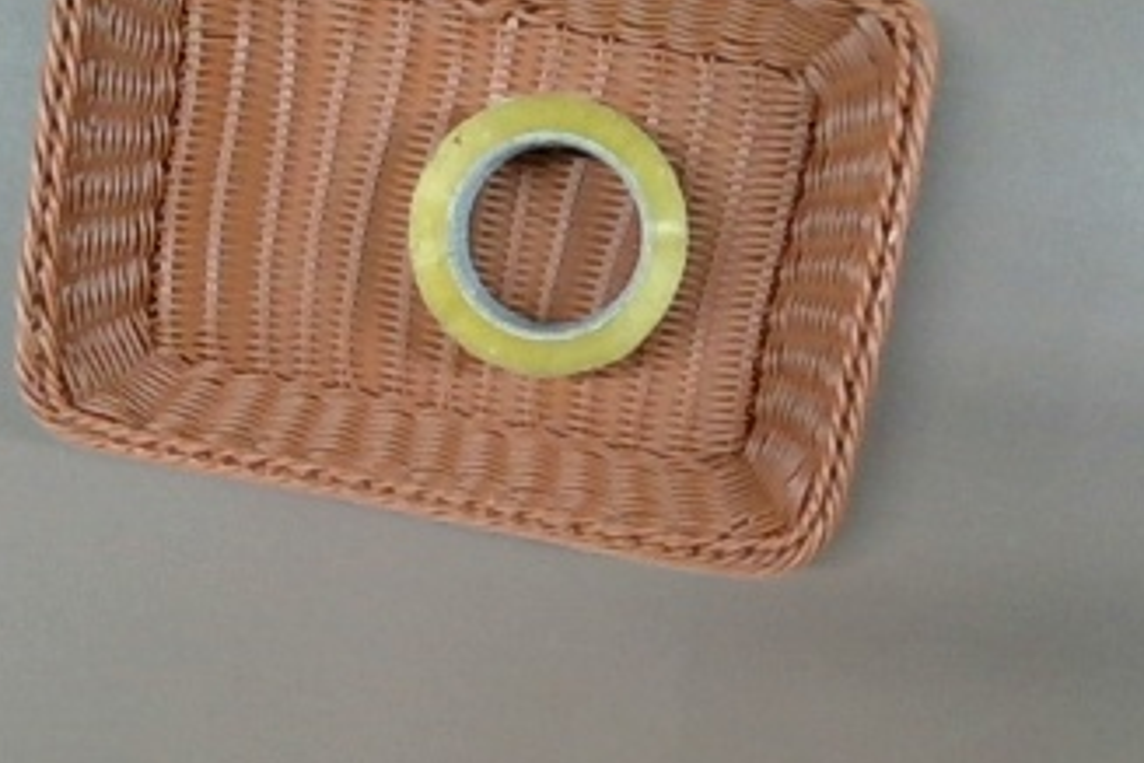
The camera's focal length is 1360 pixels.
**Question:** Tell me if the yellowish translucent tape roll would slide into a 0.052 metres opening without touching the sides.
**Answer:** no

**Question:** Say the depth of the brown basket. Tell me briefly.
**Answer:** It's about 0.580 metres away.

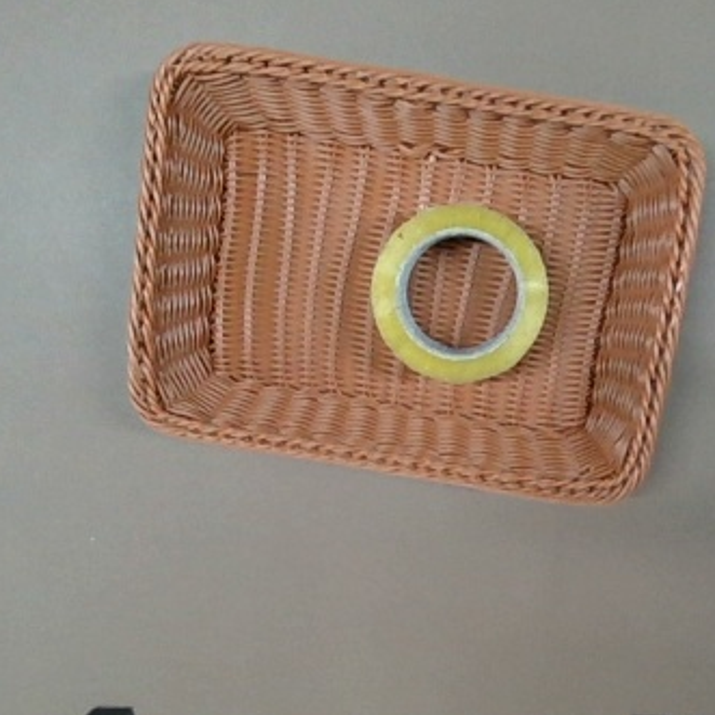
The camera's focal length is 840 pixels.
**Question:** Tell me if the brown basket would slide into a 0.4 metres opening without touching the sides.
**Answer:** yes

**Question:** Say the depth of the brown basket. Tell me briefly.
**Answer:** It's about 0.569 metres away.

